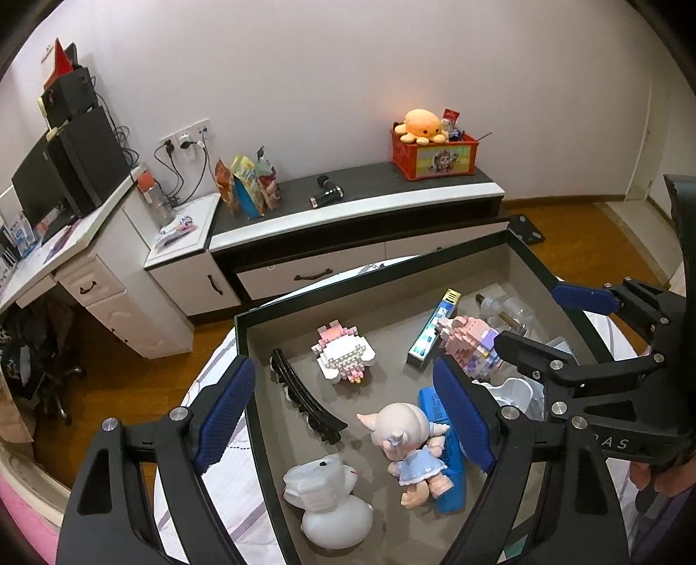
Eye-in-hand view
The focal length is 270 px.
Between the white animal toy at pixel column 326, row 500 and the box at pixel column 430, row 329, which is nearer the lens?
the white animal toy

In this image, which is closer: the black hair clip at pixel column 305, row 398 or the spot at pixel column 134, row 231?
the black hair clip at pixel column 305, row 398

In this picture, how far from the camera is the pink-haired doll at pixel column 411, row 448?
approximately 14.4 centimetres

